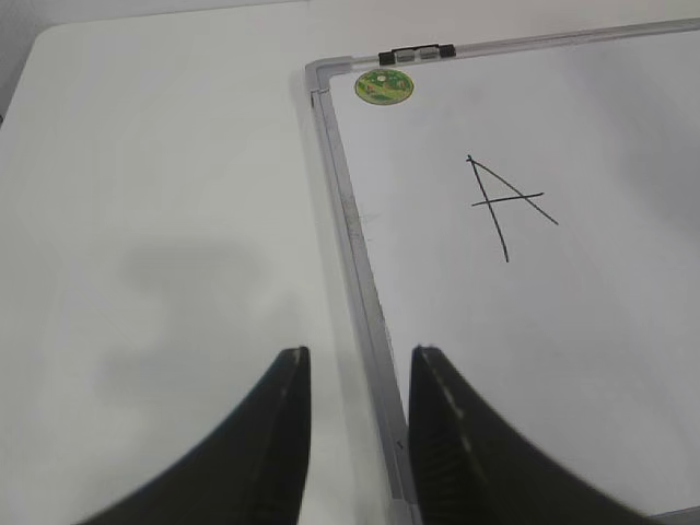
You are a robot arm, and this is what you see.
- Give me the range from the camera to the surface at (560, 327). A rough figure will do.
- 34 centimeters.
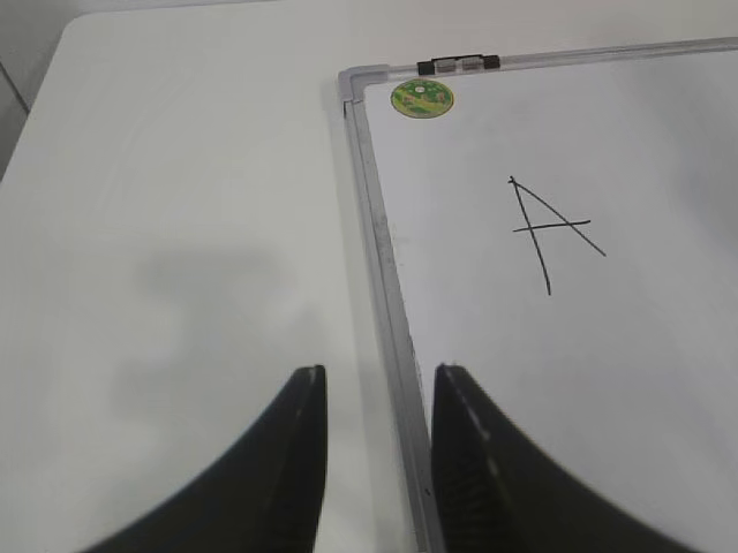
- Give me the range from the camera to the surface at (88, 406). A rough figure will do.
- 32 centimeters.
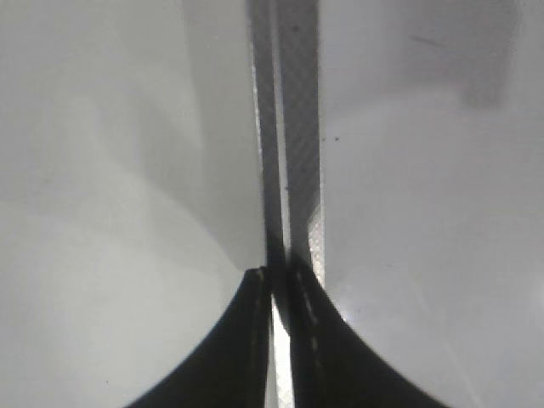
- Give me the range from the camera to the surface at (512, 119). A rough figure will do.
- 11 centimeters.
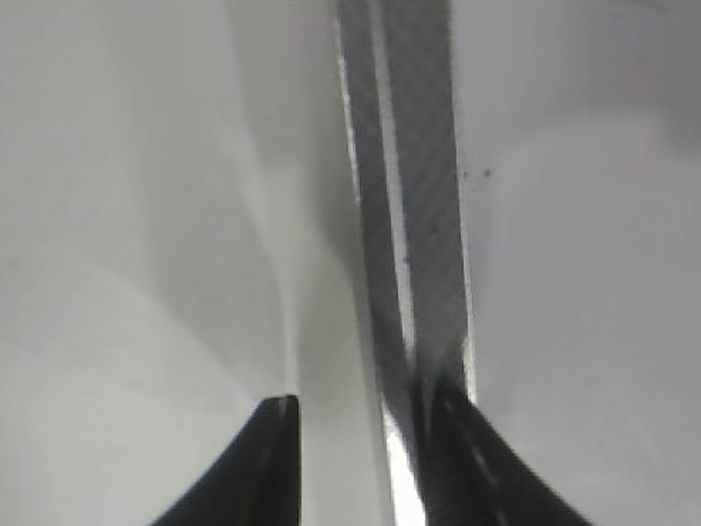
- Give me the range from the camera to the surface at (154, 4). A rough figure will do.
- 10 centimeters.
